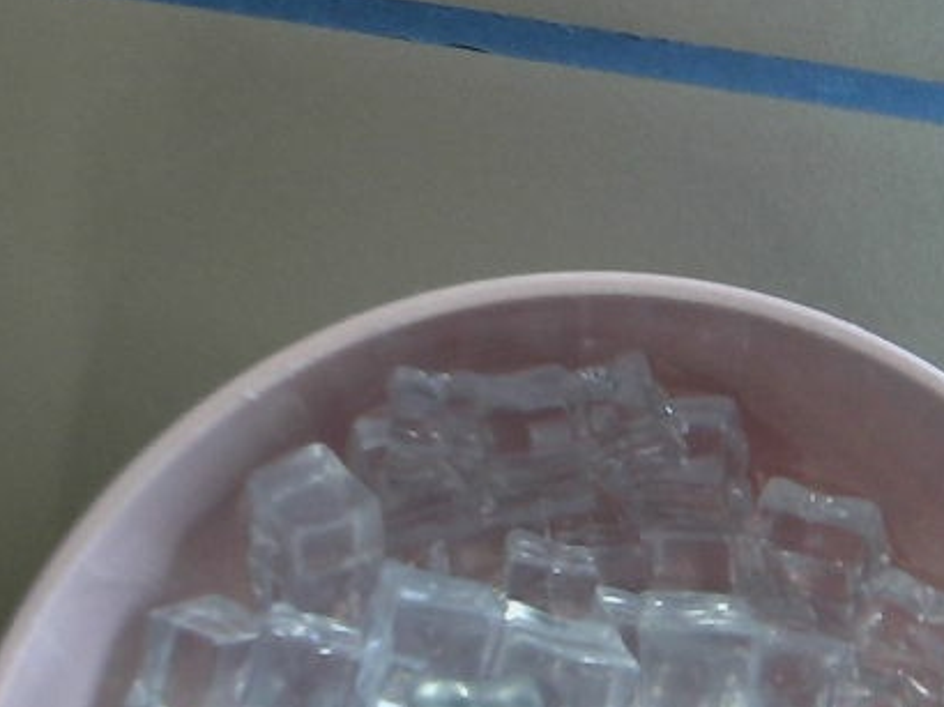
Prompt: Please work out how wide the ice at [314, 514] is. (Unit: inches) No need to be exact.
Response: 1

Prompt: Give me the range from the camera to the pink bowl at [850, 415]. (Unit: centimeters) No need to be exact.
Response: 19

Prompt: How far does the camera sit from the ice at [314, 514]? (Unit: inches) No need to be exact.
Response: 8

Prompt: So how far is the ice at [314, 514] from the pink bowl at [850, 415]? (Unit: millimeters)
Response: 103

